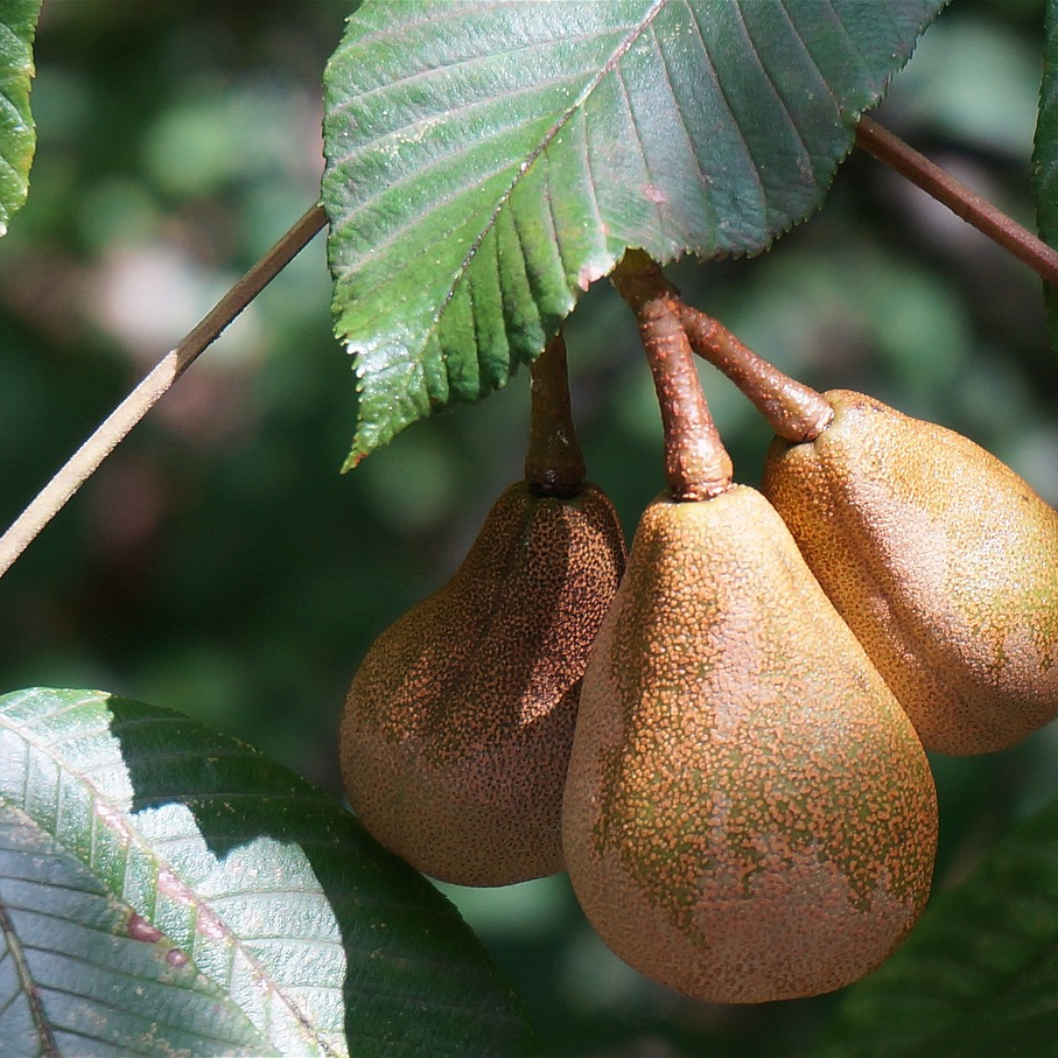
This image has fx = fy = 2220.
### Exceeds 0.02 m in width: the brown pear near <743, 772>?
yes

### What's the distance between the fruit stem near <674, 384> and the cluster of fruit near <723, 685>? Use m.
0.040 m

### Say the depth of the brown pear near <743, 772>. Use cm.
26.4 cm

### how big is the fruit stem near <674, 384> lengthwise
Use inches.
1.3 in

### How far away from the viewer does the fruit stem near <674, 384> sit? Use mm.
281 mm

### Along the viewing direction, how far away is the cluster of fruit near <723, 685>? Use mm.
268 mm

